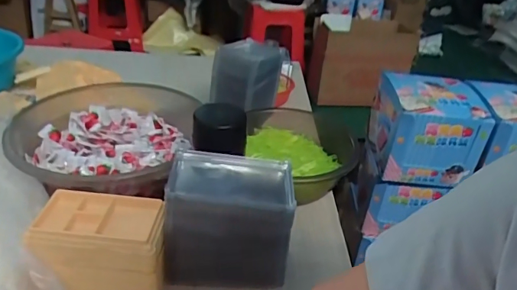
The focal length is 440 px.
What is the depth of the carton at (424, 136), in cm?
76.8
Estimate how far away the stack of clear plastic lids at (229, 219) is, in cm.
52.8
